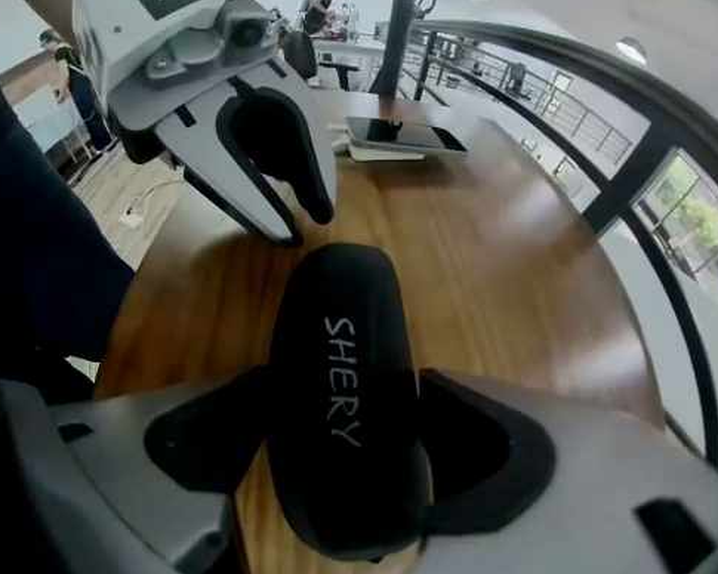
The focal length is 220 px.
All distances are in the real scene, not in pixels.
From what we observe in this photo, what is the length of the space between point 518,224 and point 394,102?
1.315 feet

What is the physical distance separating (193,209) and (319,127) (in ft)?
0.52

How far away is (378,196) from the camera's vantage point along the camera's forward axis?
22.8 centimetres

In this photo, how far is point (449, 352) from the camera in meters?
0.16

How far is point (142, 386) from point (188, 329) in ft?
0.18

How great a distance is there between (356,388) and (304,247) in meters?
0.13

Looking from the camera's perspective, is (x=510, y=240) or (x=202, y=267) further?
(x=510, y=240)

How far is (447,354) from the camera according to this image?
15.7cm

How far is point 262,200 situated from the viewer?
113mm

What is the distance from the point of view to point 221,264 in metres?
0.16

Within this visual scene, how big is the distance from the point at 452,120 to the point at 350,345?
55.6 centimetres

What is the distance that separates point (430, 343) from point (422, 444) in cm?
8.4

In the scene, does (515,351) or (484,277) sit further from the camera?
(484,277)

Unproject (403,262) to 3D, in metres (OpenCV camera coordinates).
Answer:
(0.038, -0.021, 0.190)

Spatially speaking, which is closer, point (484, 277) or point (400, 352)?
point (400, 352)

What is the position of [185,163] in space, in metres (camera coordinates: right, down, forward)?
(-0.085, -0.060, 0.081)

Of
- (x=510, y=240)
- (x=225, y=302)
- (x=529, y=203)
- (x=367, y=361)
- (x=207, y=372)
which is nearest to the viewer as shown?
(x=367, y=361)

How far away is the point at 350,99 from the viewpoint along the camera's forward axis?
15.35 inches

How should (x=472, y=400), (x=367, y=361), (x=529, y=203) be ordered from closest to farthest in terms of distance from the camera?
1. (x=472, y=400)
2. (x=367, y=361)
3. (x=529, y=203)

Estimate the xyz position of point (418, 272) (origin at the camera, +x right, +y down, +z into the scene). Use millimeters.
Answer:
(50, -11, 187)

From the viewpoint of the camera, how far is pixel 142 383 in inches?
4.25

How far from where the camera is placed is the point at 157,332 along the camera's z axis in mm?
126

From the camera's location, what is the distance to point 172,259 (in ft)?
0.51
